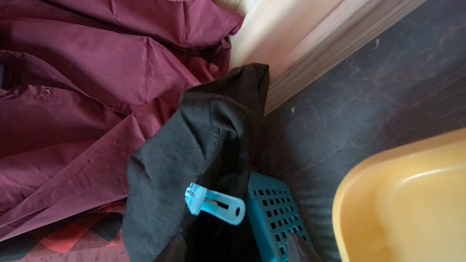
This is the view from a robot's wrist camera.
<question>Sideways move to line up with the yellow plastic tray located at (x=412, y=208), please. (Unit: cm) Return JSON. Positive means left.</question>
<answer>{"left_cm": -14.4}</answer>
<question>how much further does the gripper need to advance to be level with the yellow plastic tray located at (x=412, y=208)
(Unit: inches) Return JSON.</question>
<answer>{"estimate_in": 1.8}</answer>
